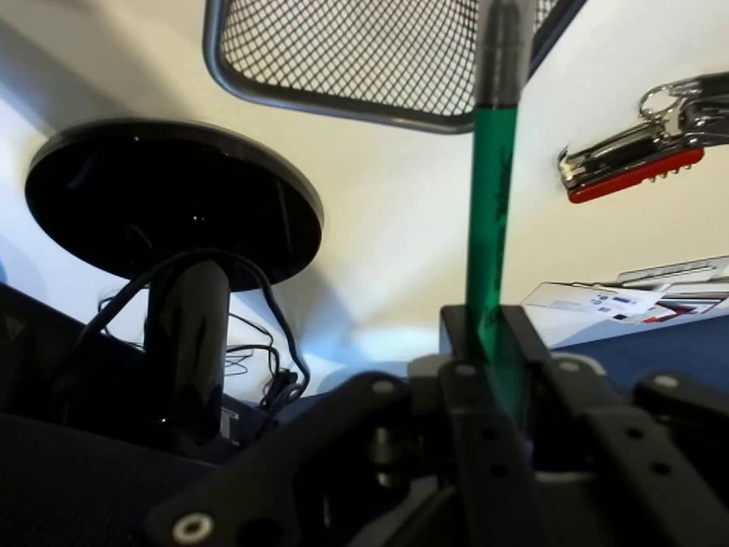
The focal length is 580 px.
**dist the green pen near (491, 194) to the spot at (491, 334)? No need to be exact.**
37 mm.

**nearer the camera? the green pen near (491, 194) or the spot at (637, 359)**
The green pen near (491, 194).

**depth check: the spot at (583, 107) beyond the spot at (691, 494)? (yes/no)**
Yes.

**Which one is farther, camera-wise: the spot at (491, 334) or the spot at (416, 222)?**
The spot at (416, 222).

**Estimate depth: the spot at (632, 215). No need to be exact.**
458 mm.

**Kindly provide the distance between the spot at (632, 215) and the spot at (637, 359). No need to be exact.**
294 mm.

**how far apart the spot at (691, 494) and the spot at (416, 222)
No need to be exact.**
373 mm.

**Estimate the camera's range to the spot at (653, 316). No need to be exact.**
643 mm.

